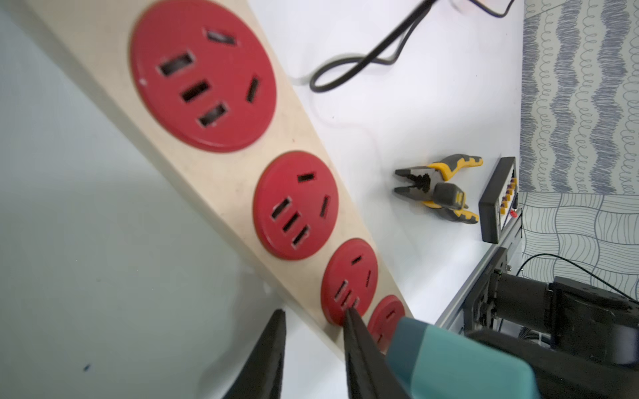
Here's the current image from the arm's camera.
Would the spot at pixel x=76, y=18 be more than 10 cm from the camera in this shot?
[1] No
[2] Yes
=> 1
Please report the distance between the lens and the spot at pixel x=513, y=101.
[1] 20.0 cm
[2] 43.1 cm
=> 2
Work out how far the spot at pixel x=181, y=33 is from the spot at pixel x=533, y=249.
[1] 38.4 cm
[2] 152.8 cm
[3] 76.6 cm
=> 3
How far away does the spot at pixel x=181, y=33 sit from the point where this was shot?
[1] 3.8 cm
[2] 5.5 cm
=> 2
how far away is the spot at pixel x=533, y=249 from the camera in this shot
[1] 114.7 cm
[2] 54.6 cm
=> 2
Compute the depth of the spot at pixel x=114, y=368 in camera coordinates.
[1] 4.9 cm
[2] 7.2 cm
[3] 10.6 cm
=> 2
